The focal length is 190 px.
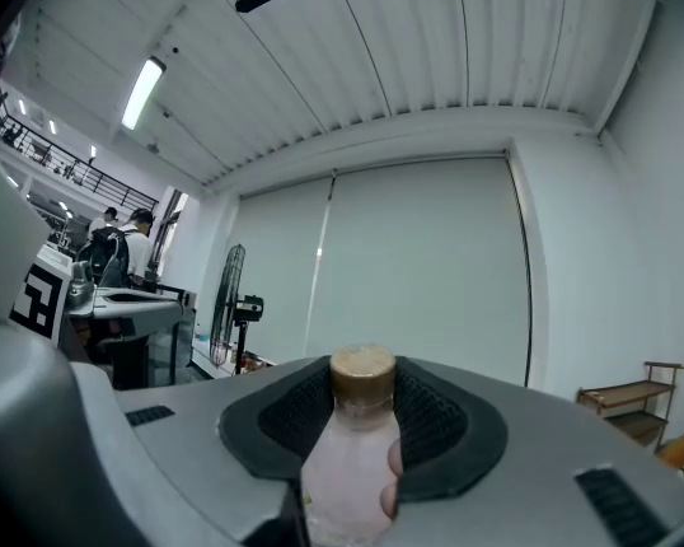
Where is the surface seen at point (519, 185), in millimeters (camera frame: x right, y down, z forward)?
(1421, -710, 1078)

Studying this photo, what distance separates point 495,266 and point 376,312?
963 millimetres

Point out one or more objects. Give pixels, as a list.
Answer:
- small pale pink translucent bottle (342, 472)
- tan lid (364, 377)

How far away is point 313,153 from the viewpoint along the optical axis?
1.910 metres

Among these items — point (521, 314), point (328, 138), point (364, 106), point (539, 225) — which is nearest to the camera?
point (539, 225)

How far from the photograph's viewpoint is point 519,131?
982 millimetres

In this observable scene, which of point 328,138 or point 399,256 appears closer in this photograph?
point 399,256

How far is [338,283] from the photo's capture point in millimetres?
1693

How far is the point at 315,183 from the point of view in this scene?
2130 millimetres

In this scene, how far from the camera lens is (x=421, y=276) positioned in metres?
1.376

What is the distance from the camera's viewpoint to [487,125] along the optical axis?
1.075 meters

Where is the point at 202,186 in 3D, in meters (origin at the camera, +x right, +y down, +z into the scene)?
(-2.713, -1.612, 3.120)

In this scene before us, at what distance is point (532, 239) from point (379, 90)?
1757 mm

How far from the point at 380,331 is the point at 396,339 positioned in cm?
13.1

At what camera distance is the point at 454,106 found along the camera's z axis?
3.959ft

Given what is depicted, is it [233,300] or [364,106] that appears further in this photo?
[364,106]

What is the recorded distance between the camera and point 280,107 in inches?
61.12

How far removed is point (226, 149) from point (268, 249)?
5.263ft
